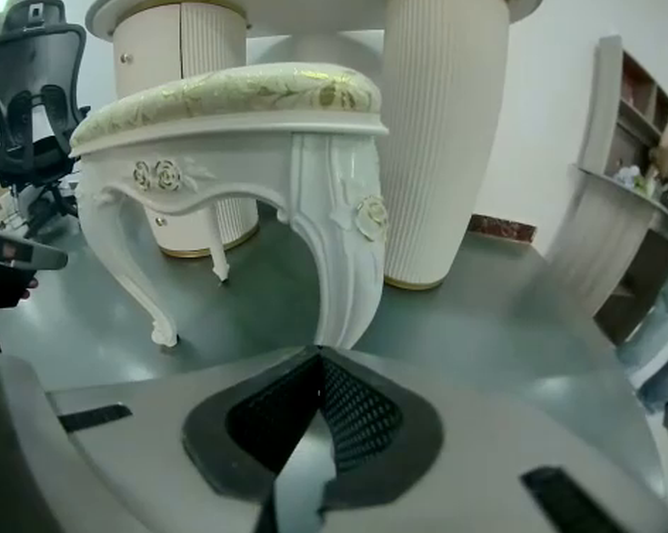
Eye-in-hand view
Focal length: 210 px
Q1. How much distance separates the camera from the spot at 398,187?
A1. About 437mm from the camera.

Q2. Range to the spot at 179,192?
A2. Approximately 152mm.

Q3. distance the spot at 374,396 and the spot at 399,272
A3. About 497mm, straight-line.

Q4. Work out how far the spot at 374,396 is from the camera's viewpoint.
A4. About 74mm.

Q5. Find which of the spot at 357,413 and the spot at 392,156 lies farther from the camera.
A5. The spot at 392,156 is deeper.

Q6. For this image, determine the depth of the spot at 436,280.
A6. 565mm, roughly.

Q7. Calculate the distance from the spot at 357,413 to the spot at 392,156.
A7. Estimated: 460mm.

